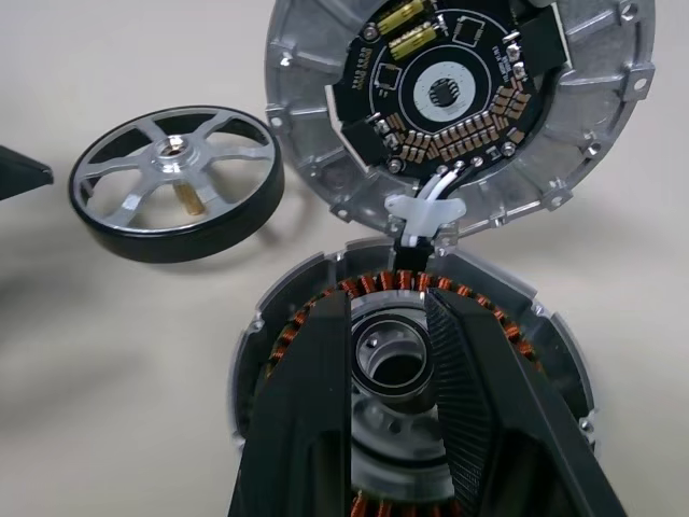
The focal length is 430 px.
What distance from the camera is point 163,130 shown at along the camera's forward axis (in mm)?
179

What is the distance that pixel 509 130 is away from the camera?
0.113m

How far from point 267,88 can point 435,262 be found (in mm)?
72

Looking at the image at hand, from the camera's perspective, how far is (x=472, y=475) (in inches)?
2.66

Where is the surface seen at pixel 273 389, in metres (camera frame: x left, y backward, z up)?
(0.010, -0.064, -0.020)

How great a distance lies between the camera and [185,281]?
0.173 meters

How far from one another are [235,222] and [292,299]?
0.140 ft

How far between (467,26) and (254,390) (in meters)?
0.105

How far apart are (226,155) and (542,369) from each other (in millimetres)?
132

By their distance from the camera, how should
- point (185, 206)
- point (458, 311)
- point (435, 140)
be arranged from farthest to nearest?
point (185, 206) → point (435, 140) → point (458, 311)

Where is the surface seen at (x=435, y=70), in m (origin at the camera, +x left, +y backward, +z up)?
(-0.024, -0.106, 0.047)

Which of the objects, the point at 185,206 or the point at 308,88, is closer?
the point at 308,88

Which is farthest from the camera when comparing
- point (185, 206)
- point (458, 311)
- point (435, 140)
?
point (185, 206)

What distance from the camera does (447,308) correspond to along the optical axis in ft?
0.286

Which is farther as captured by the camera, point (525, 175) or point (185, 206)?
point (185, 206)

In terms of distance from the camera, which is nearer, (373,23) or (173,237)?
(373,23)

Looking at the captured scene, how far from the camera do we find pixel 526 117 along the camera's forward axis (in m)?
0.111

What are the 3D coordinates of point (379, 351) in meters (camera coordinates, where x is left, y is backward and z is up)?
(-0.010, -0.110, -0.024)

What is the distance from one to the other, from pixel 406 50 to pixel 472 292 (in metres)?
0.073

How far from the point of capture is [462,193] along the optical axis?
0.124m

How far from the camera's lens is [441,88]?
108 millimetres

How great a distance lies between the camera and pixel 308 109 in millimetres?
112
